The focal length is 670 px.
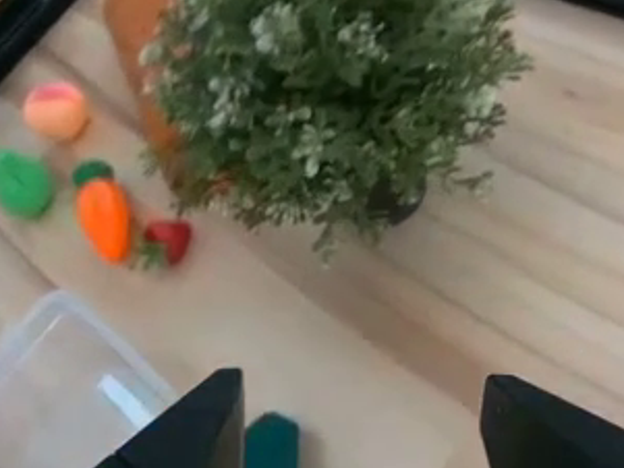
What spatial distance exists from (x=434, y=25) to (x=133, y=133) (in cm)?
34.8

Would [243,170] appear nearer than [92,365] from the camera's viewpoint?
Yes

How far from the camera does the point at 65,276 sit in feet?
1.755

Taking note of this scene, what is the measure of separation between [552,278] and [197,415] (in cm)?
34.9

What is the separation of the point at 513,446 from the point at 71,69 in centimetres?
65.5

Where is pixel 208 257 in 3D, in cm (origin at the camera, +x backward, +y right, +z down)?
(-49.4, -7.6, 1.8)

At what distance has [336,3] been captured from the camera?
31.1 cm

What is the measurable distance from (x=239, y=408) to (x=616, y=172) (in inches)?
15.04

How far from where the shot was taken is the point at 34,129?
0.596 metres

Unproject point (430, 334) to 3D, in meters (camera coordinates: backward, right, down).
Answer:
(-0.407, 0.071, 0.061)

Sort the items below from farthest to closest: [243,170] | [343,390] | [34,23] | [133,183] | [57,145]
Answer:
[34,23]
[57,145]
[133,183]
[343,390]
[243,170]

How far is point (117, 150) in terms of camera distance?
23.05 inches

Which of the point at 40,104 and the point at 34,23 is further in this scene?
the point at 34,23

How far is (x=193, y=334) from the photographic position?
46.6 cm

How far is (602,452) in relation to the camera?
0.254 ft

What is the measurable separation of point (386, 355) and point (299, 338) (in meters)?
0.060

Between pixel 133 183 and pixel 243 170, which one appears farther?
pixel 133 183

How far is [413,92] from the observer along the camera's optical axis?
0.329 meters

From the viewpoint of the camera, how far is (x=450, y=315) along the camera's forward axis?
1.341ft

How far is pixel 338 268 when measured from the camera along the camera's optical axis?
452 mm

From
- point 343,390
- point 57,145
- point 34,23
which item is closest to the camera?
point 343,390

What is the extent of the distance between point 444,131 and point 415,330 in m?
0.138

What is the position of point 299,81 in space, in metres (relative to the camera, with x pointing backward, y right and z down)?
(-0.299, -0.006, -0.065)
